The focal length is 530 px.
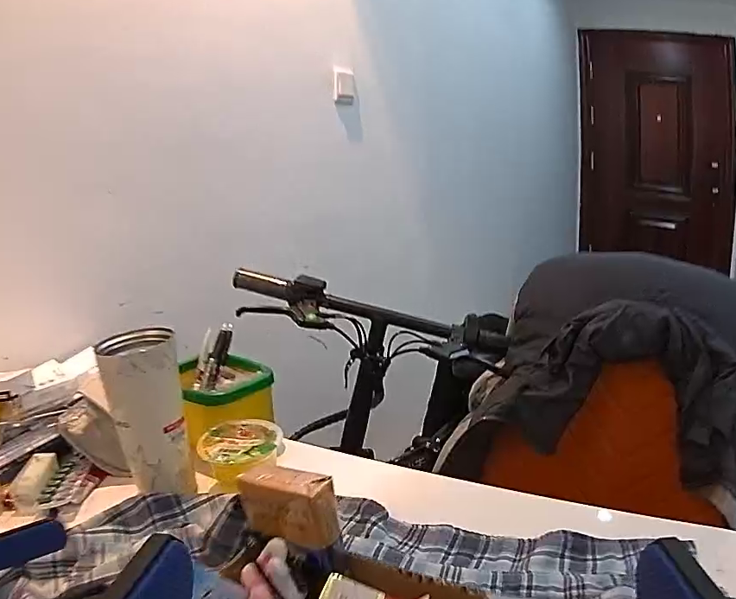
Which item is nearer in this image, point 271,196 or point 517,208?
point 271,196

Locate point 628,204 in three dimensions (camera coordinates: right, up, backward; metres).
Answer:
(1.910, 0.770, -3.598)

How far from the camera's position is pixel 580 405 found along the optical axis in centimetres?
64.8

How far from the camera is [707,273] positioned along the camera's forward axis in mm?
611

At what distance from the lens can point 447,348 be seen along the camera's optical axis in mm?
776

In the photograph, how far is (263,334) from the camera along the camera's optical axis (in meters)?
1.228

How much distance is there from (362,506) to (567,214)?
137.66 inches

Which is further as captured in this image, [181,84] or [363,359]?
[181,84]

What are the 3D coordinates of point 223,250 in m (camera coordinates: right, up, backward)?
(-0.307, 0.110, -1.104)

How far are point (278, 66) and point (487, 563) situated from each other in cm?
114.1

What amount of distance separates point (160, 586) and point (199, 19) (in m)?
1.127

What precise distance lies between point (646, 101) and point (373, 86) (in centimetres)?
286.4

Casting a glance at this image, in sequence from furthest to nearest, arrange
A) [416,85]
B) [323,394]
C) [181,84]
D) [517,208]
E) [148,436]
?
[517,208]
[416,85]
[323,394]
[181,84]
[148,436]

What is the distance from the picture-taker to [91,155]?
2.689 ft

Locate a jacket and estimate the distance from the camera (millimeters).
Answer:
(709, 392), 538 millimeters

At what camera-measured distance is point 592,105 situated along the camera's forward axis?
141.14 inches

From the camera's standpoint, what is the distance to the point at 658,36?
3.153 meters

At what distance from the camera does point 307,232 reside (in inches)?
52.18
